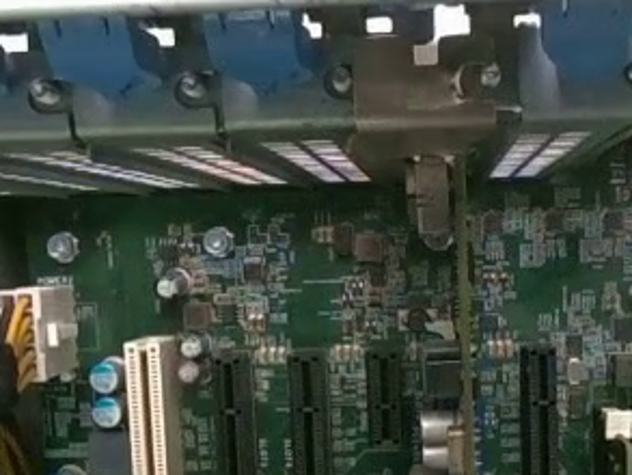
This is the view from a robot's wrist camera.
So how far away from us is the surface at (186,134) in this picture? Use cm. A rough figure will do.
12
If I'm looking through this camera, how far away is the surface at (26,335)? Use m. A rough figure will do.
0.21
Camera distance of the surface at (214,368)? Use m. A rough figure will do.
0.23
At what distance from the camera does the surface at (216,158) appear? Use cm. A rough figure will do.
16
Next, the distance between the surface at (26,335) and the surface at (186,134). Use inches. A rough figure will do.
4
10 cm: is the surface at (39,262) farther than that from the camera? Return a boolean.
True
